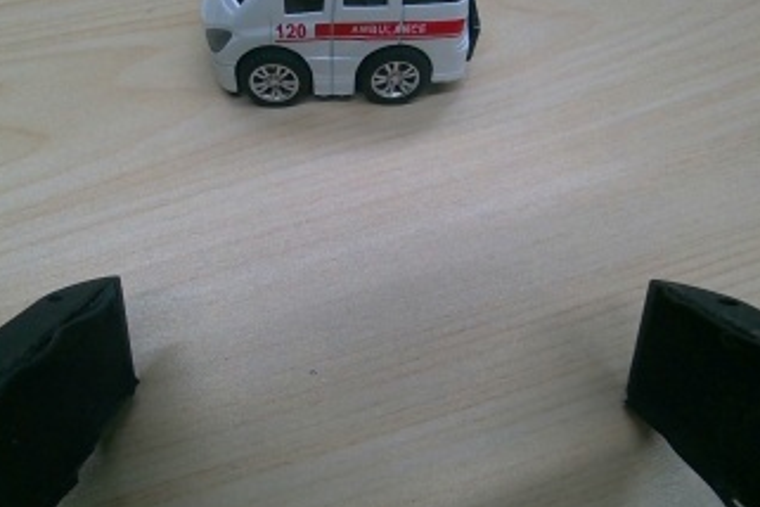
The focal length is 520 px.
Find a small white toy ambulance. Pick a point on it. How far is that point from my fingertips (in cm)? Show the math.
Where the fingertips would meet: at (377, 307), depth ≈ 11.4 cm
Small white toy ambulance: at (327, 41), depth ≈ 11.2 cm
Forward = object depth − fingertip depth = 11.2 − 11.4 = -0.2 cm
Right of the fingertips ≈ -1.1 cm
Down from the fingertips ≈ -5.8 cm
Straight-line distance = √(forward² + right² + down²) = √((-0.2)² + (-1.1)² + (-5.8)²) = 5.9 cm
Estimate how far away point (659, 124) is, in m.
0.124
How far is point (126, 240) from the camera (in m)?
0.110
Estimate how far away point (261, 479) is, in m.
0.089
